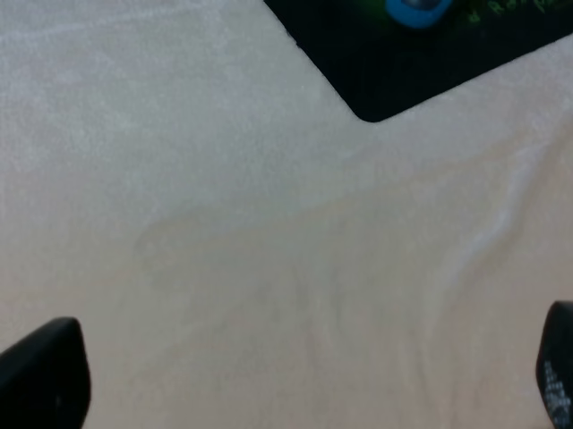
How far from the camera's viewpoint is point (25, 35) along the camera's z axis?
0.490 metres

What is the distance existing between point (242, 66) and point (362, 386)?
287 mm

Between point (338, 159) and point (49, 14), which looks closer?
point (338, 159)

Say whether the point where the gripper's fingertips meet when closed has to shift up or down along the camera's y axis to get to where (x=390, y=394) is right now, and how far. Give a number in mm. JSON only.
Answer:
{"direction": "down", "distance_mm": 79}

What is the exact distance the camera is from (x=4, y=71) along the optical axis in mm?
467

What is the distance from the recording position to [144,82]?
46.3 centimetres

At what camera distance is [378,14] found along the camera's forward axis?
1.680 feet

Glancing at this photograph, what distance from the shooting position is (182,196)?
0.407 metres

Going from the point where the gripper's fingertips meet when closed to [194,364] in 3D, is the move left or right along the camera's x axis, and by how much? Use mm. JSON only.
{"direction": "left", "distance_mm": 64}

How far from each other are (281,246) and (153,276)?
0.298 ft

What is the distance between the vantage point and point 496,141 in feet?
1.443

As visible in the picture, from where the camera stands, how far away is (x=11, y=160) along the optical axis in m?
0.419

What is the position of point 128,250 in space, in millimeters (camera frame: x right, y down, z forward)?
(-114, 23, 383)

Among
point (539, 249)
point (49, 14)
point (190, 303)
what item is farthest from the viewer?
point (49, 14)

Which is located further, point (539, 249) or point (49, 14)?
point (49, 14)

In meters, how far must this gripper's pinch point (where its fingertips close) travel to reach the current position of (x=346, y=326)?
0.241

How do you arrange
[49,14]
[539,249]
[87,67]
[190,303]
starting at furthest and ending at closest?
[49,14]
[87,67]
[539,249]
[190,303]

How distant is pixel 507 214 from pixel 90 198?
0.308 meters

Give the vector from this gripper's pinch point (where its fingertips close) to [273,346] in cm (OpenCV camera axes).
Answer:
(-1.5, 5.3, 22.7)

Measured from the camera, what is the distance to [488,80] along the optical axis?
474 mm

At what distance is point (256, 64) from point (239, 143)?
3.46 inches

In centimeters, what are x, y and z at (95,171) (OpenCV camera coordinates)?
(-14.9, -3.6, 41.6)

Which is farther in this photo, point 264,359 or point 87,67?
point 87,67

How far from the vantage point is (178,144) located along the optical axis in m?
0.431

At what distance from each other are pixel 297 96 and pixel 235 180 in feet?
0.324

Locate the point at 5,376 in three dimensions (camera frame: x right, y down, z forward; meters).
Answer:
(-0.043, 0.024, 0.082)

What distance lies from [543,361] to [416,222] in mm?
305
